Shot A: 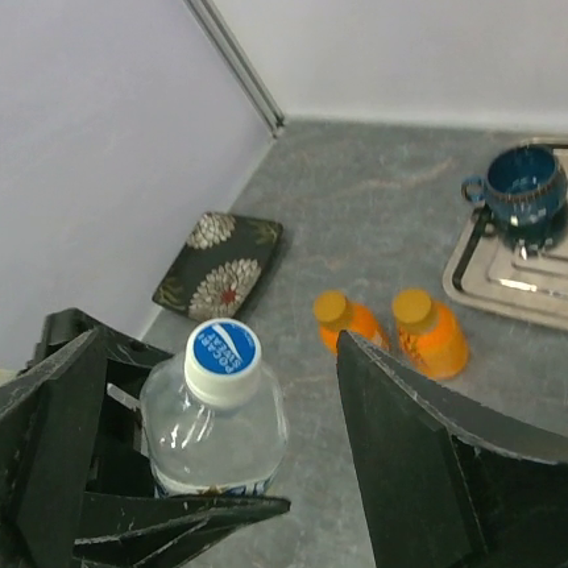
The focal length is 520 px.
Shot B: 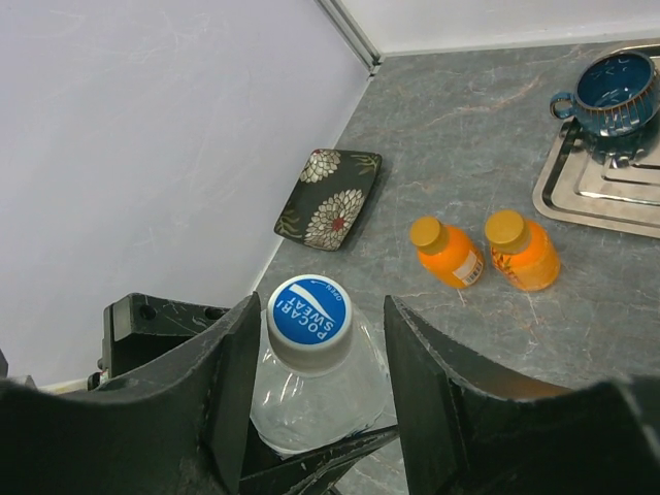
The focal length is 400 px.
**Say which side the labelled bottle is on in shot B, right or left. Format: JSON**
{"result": "right"}

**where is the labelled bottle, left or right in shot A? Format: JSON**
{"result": "right"}

